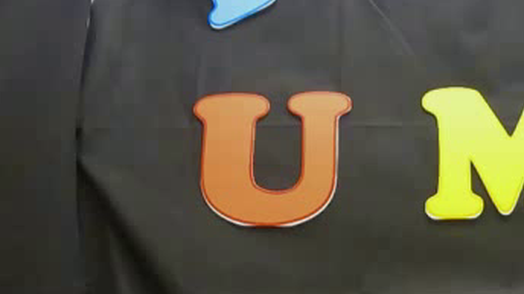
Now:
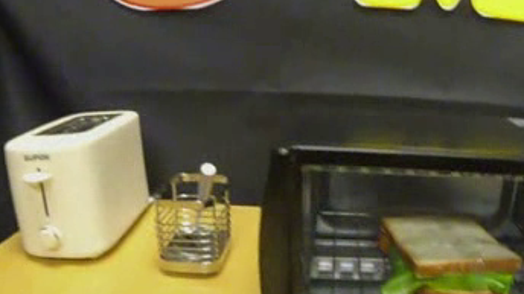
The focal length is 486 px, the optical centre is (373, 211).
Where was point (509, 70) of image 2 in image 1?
out of view
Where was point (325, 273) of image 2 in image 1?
out of view
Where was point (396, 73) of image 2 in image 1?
[468, 272]
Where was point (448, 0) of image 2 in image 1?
[506, 206]
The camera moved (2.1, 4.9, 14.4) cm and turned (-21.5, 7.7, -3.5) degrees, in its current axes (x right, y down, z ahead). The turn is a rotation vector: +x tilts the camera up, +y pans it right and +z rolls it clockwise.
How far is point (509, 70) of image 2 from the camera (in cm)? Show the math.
Match in image 1: out of view, so can't triangulate
Estimated depth ≈ 76.1 cm
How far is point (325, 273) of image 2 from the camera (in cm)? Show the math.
Match in image 1: out of view, so can't triangulate
Estimated depth ≈ 43.2 cm
